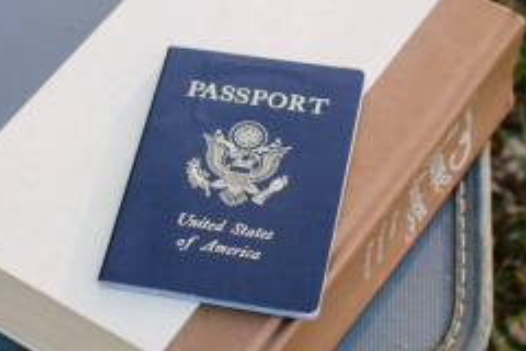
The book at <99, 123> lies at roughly 593 millimeters from the camera.
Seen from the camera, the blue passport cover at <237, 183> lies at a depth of 558 millimeters.
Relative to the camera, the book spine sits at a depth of 584 millimeters.
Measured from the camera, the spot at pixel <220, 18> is 625 millimeters away.
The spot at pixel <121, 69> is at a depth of 611 millimeters.
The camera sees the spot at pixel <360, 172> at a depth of 571 millimeters.
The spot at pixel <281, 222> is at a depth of 547 millimeters.
